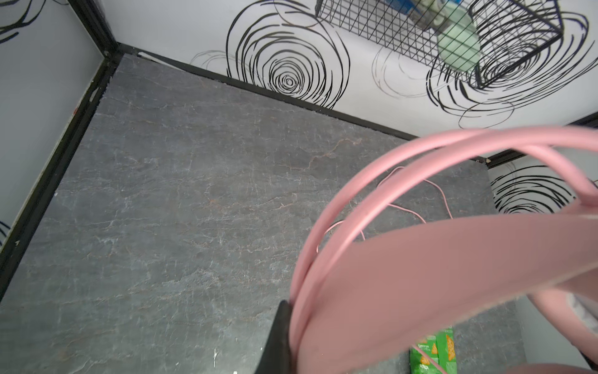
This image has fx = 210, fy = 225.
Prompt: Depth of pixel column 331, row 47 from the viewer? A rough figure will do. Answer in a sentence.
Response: Seen from the camera, pixel column 331, row 47 lies at a depth of 48 cm.

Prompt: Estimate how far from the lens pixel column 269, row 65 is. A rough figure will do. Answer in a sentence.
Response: In camera coordinates, pixel column 269, row 65 has a depth of 53 cm.

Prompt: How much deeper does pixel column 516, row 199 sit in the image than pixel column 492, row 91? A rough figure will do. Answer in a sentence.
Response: Taking pixel column 492, row 91 as the reference, pixel column 516, row 199 is farther away by 16 cm.

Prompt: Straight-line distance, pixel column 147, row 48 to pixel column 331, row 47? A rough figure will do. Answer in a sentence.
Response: In the real scene, pixel column 147, row 48 and pixel column 331, row 47 are separated by 45 cm, point to point.

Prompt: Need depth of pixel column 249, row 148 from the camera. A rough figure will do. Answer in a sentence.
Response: The image puts pixel column 249, row 148 at a depth of 50 cm.

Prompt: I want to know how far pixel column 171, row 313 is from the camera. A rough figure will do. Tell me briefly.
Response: Pixel column 171, row 313 sits 37 cm from the camera.

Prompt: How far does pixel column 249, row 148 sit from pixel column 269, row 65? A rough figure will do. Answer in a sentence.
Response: The 3D distance between pixel column 269, row 65 and pixel column 249, row 148 comes to 21 cm.

